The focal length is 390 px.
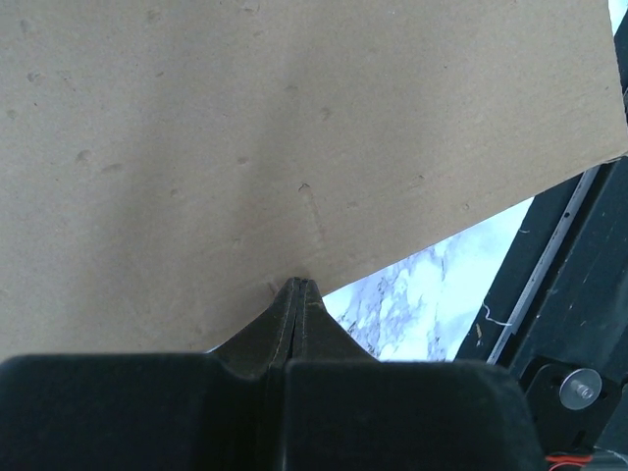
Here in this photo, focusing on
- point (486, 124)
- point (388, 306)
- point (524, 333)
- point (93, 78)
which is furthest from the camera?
point (524, 333)

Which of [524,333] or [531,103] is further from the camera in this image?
[524,333]

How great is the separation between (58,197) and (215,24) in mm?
76

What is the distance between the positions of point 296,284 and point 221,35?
0.279 ft

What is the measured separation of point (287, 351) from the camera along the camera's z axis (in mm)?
82

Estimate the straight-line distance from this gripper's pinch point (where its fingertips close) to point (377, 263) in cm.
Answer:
3.1

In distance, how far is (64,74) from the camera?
0.116 metres

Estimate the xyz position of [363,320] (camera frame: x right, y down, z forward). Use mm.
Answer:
(27, 46, 220)

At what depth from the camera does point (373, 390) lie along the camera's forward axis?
32mm

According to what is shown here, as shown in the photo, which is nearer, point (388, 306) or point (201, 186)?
point (201, 186)

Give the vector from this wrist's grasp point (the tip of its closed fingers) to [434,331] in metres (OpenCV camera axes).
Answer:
(0.077, 0.036, 0.080)

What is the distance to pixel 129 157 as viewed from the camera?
125 millimetres

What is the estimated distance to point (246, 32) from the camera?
0.121 meters

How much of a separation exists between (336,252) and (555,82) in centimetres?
10.4

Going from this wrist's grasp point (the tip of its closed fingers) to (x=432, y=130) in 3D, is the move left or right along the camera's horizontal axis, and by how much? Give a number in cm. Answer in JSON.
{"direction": "right", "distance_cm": 4.8}

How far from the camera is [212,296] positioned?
0.142 meters

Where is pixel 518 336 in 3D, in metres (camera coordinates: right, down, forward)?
(0.128, 0.061, 0.242)

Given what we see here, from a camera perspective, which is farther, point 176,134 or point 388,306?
point 388,306

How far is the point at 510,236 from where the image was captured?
0.222 metres

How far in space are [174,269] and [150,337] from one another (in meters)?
0.029

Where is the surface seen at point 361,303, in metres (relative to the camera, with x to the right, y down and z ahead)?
(0.025, 0.036, 0.218)

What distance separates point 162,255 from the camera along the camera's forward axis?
13.6 cm

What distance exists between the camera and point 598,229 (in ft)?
0.760

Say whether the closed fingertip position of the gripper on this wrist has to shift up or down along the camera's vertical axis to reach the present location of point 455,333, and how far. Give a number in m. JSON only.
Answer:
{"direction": "down", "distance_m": 0.038}

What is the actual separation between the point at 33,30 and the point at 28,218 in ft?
0.187

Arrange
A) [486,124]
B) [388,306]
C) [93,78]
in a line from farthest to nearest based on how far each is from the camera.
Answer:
[388,306] → [486,124] → [93,78]

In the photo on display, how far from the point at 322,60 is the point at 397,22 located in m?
0.029
